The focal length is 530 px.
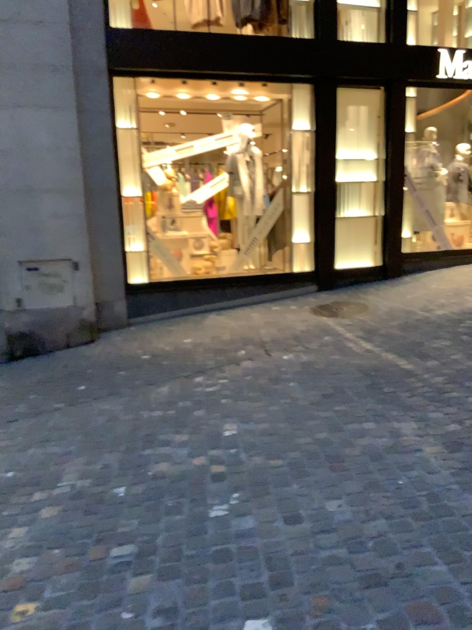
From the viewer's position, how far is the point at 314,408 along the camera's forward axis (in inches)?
134

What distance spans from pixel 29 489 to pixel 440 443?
217 cm

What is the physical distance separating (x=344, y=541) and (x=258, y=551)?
0.33m

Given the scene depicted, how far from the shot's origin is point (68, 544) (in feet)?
7.38

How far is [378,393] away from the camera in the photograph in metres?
3.51

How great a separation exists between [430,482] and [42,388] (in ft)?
11.1

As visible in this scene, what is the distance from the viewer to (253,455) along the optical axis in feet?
9.34

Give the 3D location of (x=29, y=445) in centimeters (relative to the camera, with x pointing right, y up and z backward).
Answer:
(-134, -89, -342)

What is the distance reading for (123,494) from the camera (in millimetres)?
2607

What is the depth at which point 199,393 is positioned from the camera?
400cm

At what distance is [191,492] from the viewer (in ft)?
8.31

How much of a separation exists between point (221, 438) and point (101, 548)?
109cm

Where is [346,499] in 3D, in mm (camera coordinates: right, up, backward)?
(488, -836, -2299)

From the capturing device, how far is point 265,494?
95.5 inches

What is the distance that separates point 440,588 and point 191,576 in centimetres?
86

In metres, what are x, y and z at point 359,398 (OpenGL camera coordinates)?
(0.82, -0.60, -3.47)

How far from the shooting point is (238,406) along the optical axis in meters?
3.63
